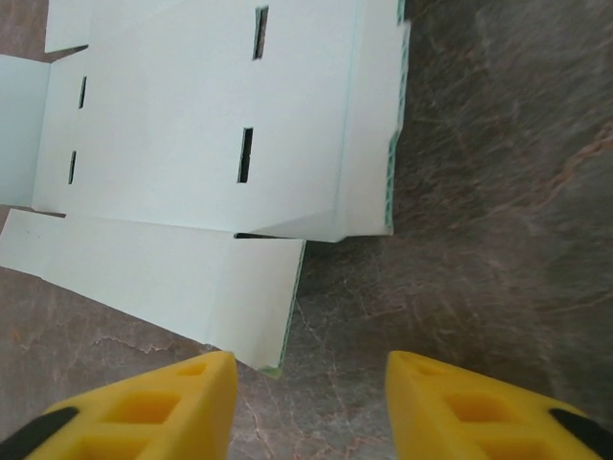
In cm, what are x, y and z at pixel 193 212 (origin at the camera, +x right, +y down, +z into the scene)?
(-4.7, -0.6, 14.9)

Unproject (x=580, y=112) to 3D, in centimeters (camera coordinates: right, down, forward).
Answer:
(5.8, -2.5, 8.0)

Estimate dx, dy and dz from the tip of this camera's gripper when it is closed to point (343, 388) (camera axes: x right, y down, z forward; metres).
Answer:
(0.009, 0.013, 0.018)

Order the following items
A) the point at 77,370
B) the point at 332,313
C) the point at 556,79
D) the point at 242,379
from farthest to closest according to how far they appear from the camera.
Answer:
the point at 77,370 > the point at 242,379 > the point at 332,313 > the point at 556,79

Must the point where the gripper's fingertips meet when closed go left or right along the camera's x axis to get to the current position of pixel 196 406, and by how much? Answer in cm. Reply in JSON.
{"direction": "left", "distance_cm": 2.0}

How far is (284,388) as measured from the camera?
12.4 centimetres

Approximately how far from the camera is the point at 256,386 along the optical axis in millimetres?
132

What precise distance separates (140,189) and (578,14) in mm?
169

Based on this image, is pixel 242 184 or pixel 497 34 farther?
pixel 242 184

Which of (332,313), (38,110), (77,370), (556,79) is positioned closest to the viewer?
(556,79)

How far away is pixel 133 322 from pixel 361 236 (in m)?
0.131

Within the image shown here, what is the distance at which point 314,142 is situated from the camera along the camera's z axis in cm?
11.4

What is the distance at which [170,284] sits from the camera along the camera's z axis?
0.146 metres

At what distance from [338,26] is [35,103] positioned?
234 millimetres

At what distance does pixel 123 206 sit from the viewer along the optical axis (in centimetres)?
18.2

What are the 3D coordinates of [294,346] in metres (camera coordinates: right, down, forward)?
(-0.005, 0.039, 0.123)

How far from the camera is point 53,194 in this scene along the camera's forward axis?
23.1 cm

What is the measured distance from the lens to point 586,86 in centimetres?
8.0

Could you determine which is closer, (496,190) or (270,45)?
(496,190)

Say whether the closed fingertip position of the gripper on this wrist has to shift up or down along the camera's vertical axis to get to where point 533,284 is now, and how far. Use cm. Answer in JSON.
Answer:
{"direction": "up", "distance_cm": 2.2}

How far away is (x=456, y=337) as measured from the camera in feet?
0.305

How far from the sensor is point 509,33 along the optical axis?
0.089 metres

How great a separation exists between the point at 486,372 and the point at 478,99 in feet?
0.218

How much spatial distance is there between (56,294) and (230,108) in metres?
0.185

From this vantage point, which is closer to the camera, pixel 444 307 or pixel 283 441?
pixel 444 307

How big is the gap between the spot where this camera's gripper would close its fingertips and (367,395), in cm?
2.4

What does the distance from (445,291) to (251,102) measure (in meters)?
0.092
